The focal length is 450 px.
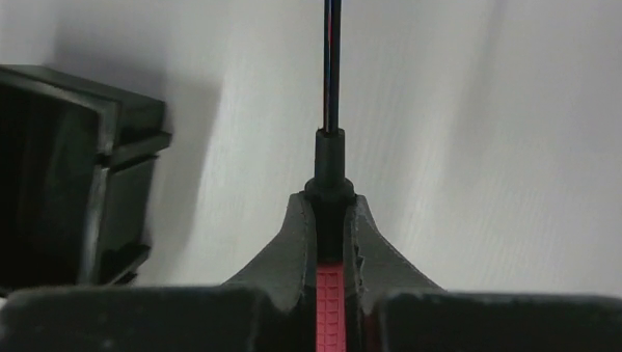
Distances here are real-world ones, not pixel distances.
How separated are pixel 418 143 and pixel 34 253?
29.9 cm

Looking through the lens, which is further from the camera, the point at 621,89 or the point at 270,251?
the point at 621,89

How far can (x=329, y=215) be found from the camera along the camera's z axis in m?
0.12

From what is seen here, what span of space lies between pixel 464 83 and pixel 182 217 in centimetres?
22.1

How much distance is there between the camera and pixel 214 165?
325 mm

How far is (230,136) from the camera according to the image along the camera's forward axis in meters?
0.32

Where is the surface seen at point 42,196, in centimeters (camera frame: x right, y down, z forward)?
(-20.0, 1.5, 34.7)

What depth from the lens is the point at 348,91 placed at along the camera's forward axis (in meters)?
0.30

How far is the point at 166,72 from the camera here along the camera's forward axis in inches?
12.26

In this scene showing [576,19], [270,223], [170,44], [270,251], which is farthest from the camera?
[270,223]

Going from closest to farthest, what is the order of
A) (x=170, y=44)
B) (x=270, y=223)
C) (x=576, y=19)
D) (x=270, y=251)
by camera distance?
(x=270, y=251), (x=576, y=19), (x=170, y=44), (x=270, y=223)

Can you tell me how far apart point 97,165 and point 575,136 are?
29.8 centimetres

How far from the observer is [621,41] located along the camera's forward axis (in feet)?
0.88

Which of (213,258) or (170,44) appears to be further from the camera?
(213,258)

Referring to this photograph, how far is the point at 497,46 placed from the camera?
279mm

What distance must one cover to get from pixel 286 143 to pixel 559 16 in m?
0.20

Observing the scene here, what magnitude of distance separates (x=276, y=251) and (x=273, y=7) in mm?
232

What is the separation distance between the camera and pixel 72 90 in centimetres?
25.4

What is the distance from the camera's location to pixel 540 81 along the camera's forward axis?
28.1 cm

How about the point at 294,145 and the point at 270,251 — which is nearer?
the point at 270,251

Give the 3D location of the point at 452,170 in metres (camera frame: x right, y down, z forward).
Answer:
(0.098, -0.004, 0.304)

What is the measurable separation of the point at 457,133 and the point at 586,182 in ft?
0.31

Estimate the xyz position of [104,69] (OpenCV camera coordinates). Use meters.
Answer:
(-0.143, -0.075, 0.317)
